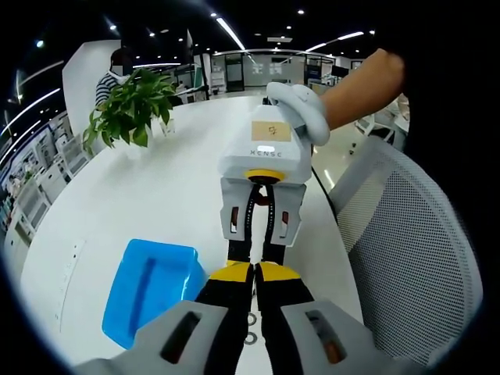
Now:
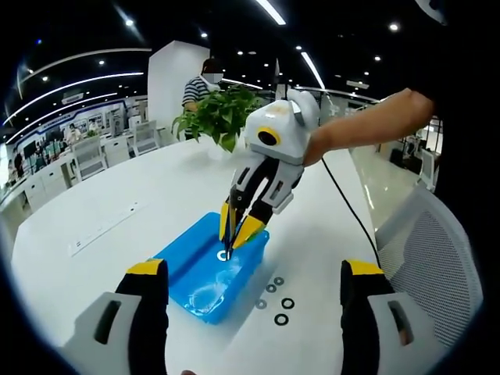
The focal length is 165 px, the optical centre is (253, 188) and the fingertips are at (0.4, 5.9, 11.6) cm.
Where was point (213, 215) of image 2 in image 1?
[137, 242]
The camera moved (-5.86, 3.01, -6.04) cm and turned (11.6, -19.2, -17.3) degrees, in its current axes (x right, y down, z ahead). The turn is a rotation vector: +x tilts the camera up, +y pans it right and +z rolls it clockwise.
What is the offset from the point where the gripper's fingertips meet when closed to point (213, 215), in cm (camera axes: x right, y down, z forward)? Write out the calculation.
In image 1: (137, 242)
Lens distortion: too large to triangulate
Depth ≈ 29.6 cm
Right of the camera ≈ -7.3 cm
Down from the camera ≈ 5.0 cm
Offset = (right, down, depth) - fingertips = (-7.3, 5.0, 29.6) - (0.4, 5.9, 11.6) = (-7.7, -0.9, 18.0) cm
Would the fingertips close on that exact spot? no
